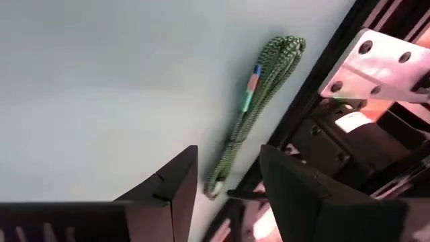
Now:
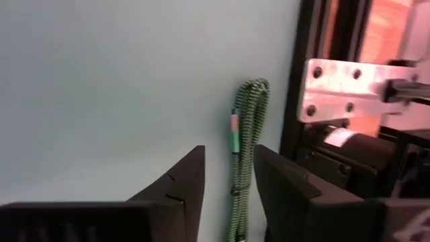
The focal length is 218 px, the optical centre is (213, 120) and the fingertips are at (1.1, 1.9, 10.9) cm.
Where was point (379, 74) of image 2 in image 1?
[425, 62]
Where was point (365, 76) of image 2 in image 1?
[411, 60]
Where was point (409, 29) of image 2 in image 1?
out of view
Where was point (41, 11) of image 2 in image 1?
out of view
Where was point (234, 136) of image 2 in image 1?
[247, 96]
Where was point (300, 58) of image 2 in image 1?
[354, 23]
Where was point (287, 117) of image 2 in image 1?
[306, 84]
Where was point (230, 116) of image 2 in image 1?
[250, 75]
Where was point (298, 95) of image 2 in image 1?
[332, 67]
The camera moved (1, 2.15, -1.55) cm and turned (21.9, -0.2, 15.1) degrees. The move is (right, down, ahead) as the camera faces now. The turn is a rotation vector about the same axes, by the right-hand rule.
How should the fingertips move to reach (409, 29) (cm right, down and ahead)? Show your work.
In image 1: out of view, so can't triangulate
Depth by eye ~ 20.8 cm
Right of the camera ~ 19.0 cm
Down from the camera ~ -8.8 cm
From the fingertips = (right, down, depth) - fingertips = (19.0, -8.8, 20.8) - (1.1, 1.9, 10.9) = (17.9, -10.7, 9.9) cm
Would the fingertips close on that exact spot? no
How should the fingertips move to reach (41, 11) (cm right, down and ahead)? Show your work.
In image 1: out of view, so can't triangulate
Depth by eye ~ 10.8 cm
Right of the camera = (x - centre x) * depth / focal length = (41 - 213) * 10.8 / 218 = -8.5 cm
Down from the camera = (y - centre y) * depth / focal length = (11 - 120) * 10.8 / 218 = -5.4 cm
From the fingertips = (right, down, depth) - fingertips = (-8.5, -5.4, 10.8) - (1.1, 1.9, 10.9) = (-9.6, -7.3, -0.1) cm
Would the fingertips close on that exact spot? no
